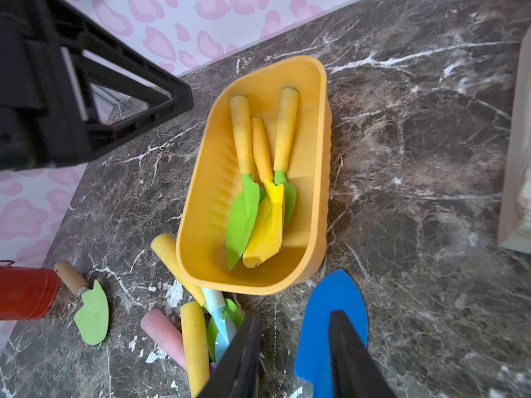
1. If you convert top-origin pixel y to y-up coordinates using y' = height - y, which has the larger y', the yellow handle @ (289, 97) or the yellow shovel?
the yellow handle
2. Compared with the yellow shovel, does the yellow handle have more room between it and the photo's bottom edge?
yes
